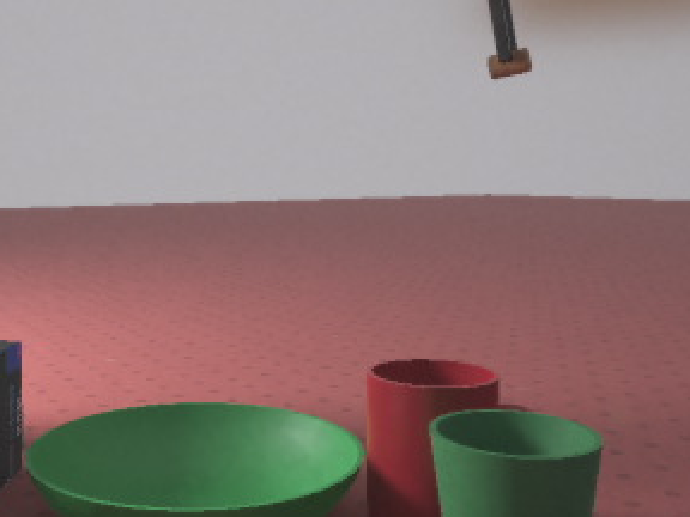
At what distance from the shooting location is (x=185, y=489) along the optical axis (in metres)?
0.559

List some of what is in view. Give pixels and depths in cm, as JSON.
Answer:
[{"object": "bowl", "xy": [195, 475], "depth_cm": 57.5}]

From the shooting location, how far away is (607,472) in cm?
63.8

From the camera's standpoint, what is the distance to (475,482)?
40.1cm

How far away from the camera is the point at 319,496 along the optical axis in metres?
0.454
